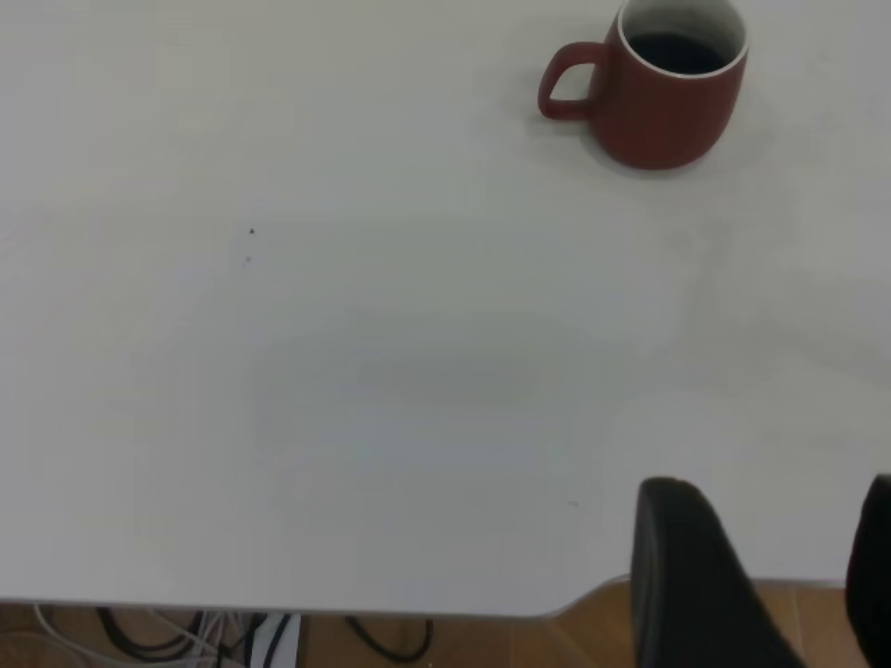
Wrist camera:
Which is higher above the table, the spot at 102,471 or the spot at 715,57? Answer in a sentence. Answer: It's the spot at 715,57.
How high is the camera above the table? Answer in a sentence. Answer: It's 0.467 m up.
